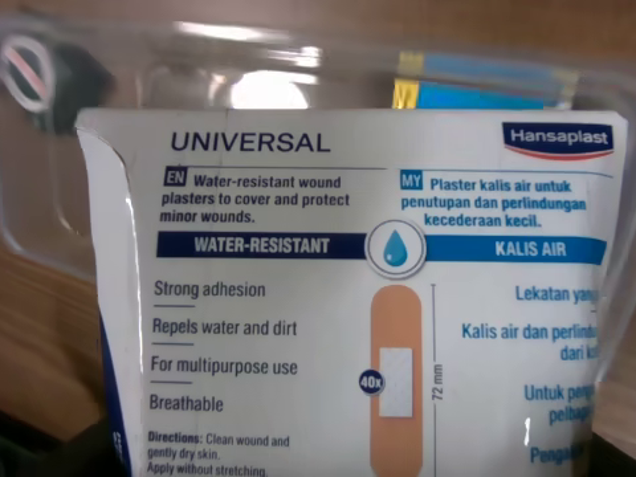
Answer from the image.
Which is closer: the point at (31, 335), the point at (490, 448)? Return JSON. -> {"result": "point at (490, 448)"}
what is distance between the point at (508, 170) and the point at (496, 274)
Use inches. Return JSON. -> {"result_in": 0.6}
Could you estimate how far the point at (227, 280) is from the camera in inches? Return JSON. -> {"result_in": 2.5}
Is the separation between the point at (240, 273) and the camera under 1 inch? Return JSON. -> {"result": false}
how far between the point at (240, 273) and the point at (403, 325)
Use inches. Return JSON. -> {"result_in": 1.0}
